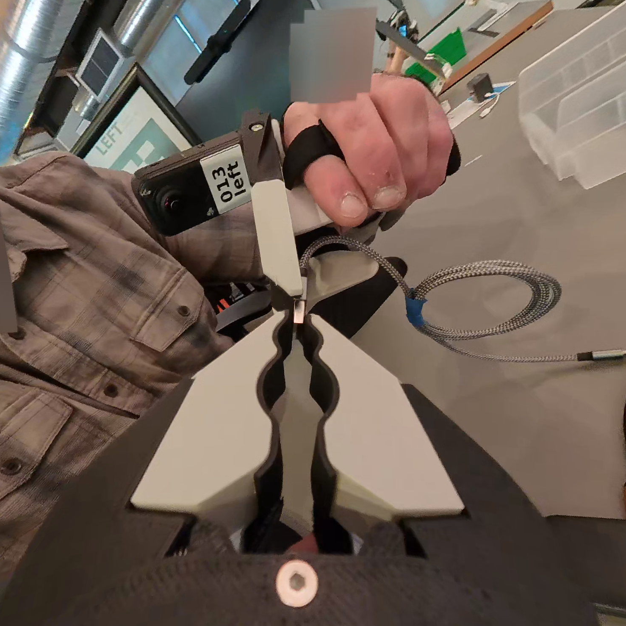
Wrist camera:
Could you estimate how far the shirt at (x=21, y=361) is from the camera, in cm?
~27.2 centimeters.
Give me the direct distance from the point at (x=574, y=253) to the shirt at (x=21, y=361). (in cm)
~49.8 centimeters.
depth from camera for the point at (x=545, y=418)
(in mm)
~229 millimeters.
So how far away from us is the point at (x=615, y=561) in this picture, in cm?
~15.0 centimeters.
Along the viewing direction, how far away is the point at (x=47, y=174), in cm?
~37.5 centimeters.
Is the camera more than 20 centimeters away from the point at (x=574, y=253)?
Yes.
